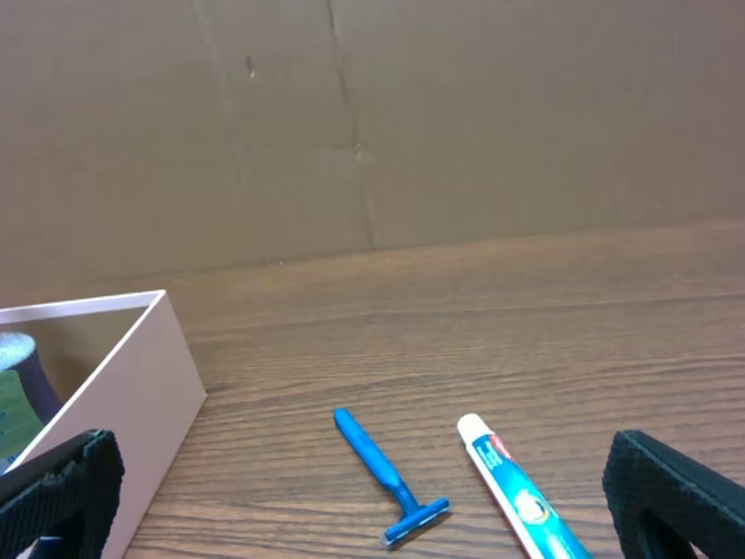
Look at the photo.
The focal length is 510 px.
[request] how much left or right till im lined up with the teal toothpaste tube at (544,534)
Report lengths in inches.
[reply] right 3.6 in
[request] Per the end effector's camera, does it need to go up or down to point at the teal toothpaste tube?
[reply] down
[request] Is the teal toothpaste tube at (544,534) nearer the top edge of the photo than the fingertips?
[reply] no
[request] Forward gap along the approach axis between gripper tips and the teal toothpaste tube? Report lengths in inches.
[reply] 4.1 in
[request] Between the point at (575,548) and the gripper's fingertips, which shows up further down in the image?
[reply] the point at (575,548)
